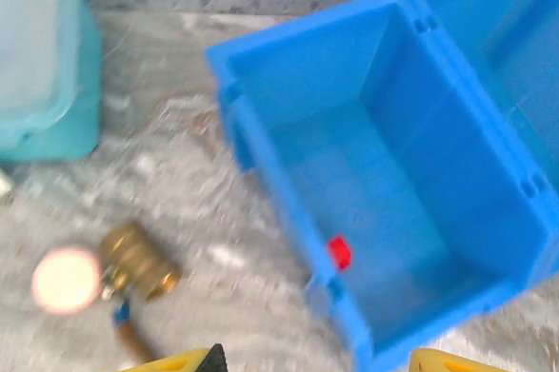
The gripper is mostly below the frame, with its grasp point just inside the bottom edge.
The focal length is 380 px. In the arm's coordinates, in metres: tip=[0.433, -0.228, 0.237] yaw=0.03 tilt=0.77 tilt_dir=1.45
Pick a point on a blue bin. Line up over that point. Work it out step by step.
Blue bin: pixel (379, 147)
Where the gripper would land: (277, 356)
Gap right in the image ≈ 0.092 m
Gap up in the image ≈ 0.188 m
Image right, in the arm's axes = (cos(yaw), sin(yaw)) = (cos(0.03), sin(0.03)) = (1.000, 0.030)
Image up, in the arm's axes = (-sin(yaw), cos(yaw)) = (-0.030, 1.000)
Move = gap right × image right + gap up × image up = 0.092 × (1.000, 0.030) + 0.188 × (-0.030, 1.000) = (0.086, 0.191) m
New position = tip + move = (0.433, -0.228) + (0.086, 0.191) = (0.519, -0.037) m
Length of the move = √(0.086² + 0.191²) = 0.209 m
Lined up to begin with (within 0.02 m)? 0.209 ≥ 0.02, so no
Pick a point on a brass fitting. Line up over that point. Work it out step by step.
Brass fitting: pixel (138, 265)
Where the gripper would land: (277, 356)
Gap right in the image ≈ -0.104 m
Gap up in the image ≈ 0.063 m
Image right, in the arm's axes = (cos(yaw), sin(yaw)) = (cos(0.03), sin(0.03)) = (1.000, 0.030)
Image up, in the arm's axes = (-sin(yaw), cos(yaw)) = (-0.030, 1.000)
Move = gap right × image right + gap up × image up = -0.104 × (1.000, 0.030) + 0.063 × (-0.030, 1.000) = (-0.106, 0.060) m
New position = tip + move = (0.433, -0.228) + (-0.106, 0.060) = (0.327, -0.168) m
Length of the move = √((-0.106)² + 0.060²) = 0.122 m
Lined up to begin with (within 0.02 m)? 0.122 ≥ 0.02, so no
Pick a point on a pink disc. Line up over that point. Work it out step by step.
Pink disc: pixel (67, 278)
Where the gripper would land: (277, 356)
Gap right in the image ≈ -0.159 m
Gap up in the image ≈ 0.056 m
Image right, in the arm's axes = (cos(yaw), sin(yaw)) = (cos(0.03), sin(0.03)) = (1.000, 0.030)
Image up, in the arm's axes = (-sin(yaw), cos(yaw)) = (-0.030, 1.000)
Move = gap right × image right + gap up × image up = -0.159 × (1.000, 0.030) + 0.056 × (-0.030, 1.000) = (-0.161, 0.051) m
New position = tip + move = (0.433, -0.228) + (-0.161, 0.051) = (0.272, -0.177) m
Length of the move = √((-0.161)² + 0.051²) = 0.169 m
Lined up to begin with (within 0.02 m)? 0.169 ≥ 0.02, so no
